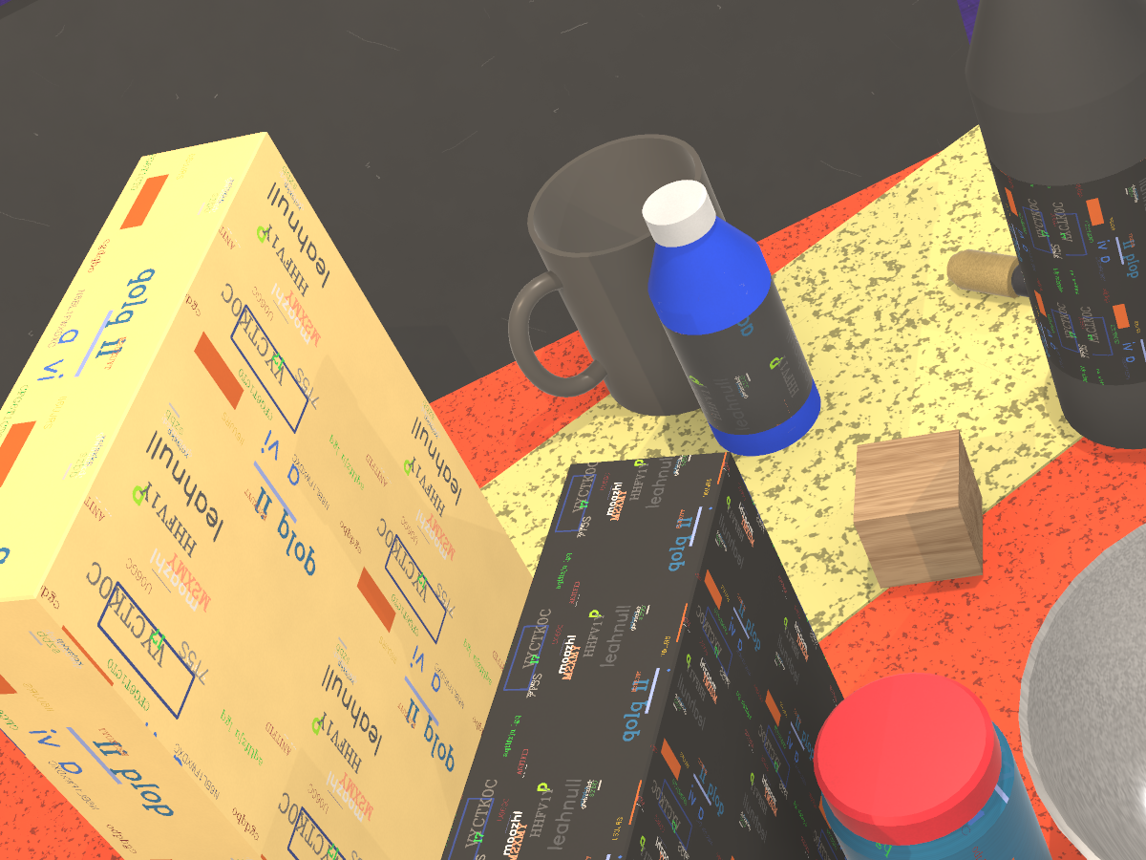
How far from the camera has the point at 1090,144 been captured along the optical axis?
0.713 meters

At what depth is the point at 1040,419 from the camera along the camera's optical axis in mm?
857

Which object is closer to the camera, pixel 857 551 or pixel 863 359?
pixel 857 551

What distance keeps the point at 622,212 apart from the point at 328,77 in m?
0.385

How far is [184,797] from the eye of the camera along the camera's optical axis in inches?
23.13

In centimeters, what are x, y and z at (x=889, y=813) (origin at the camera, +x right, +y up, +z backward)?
(9.8, -11.8, -58.7)

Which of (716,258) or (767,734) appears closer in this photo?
(767,734)

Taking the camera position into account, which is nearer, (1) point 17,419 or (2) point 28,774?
(1) point 17,419

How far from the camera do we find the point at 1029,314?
2.975 feet

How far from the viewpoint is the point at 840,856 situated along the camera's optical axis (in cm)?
67.8

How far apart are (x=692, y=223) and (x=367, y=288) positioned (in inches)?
23.31

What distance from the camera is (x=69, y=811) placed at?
0.916 m

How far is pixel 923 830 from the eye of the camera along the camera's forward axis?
0.586 m

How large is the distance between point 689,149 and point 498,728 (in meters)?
0.423

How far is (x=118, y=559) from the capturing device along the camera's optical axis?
55.7cm

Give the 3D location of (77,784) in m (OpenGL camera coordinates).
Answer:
(-0.155, -0.111, -0.596)

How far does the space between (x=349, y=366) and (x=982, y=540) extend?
29.6cm
